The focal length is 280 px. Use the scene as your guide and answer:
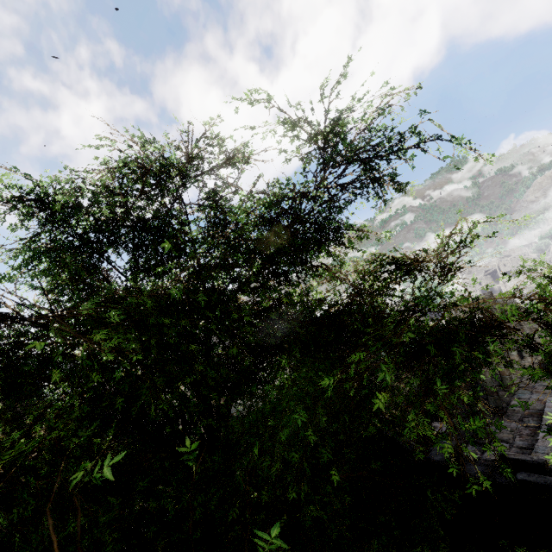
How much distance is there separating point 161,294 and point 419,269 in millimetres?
5995

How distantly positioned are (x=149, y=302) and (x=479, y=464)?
21.6 feet

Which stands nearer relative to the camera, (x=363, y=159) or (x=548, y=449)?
(x=363, y=159)

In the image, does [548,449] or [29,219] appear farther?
[548,449]

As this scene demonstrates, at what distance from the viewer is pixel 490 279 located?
228 ft

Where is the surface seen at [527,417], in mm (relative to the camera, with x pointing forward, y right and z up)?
(14547, 13251, -7433)

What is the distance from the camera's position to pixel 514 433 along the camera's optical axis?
13.5 m

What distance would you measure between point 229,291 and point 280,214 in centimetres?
119

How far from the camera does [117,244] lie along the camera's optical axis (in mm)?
4305

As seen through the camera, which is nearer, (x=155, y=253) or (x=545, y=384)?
(x=155, y=253)

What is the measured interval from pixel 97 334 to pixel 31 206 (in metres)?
1.87

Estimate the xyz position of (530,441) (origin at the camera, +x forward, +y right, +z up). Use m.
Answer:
(12.69, 11.68, -7.59)

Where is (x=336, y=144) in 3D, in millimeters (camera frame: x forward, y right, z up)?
(3072, 677, 1464)

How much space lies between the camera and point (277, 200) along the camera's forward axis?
3236 mm

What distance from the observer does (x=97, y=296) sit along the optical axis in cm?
292

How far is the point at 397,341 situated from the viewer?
2.57 m

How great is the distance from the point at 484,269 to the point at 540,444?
7122 cm

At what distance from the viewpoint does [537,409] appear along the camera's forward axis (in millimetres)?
14961

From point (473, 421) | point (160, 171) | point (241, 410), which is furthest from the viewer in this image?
point (241, 410)

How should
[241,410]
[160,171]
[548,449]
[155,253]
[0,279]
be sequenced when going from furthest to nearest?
[241,410], [548,449], [160,171], [155,253], [0,279]

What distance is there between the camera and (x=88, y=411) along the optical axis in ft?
15.2

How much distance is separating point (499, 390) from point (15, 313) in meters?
24.5

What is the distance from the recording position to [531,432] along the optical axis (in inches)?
521
